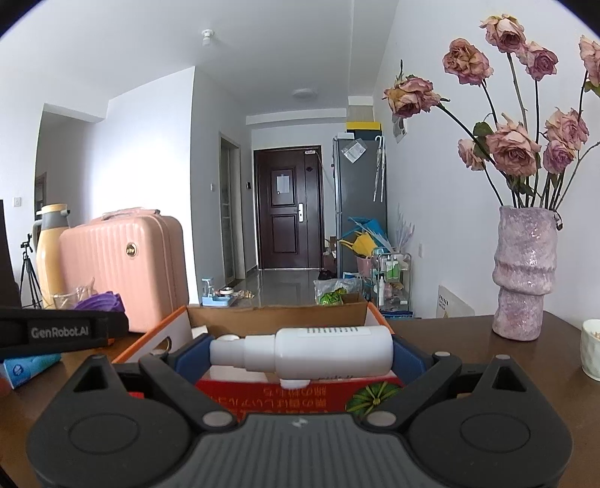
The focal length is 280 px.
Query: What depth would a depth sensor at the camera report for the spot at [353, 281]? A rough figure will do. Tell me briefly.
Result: Close to 270 centimetres.
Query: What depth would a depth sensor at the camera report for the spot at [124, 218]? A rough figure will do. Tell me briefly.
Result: Close to 45 centimetres.
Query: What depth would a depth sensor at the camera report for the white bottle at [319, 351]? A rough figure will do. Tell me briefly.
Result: Close to 12 centimetres.
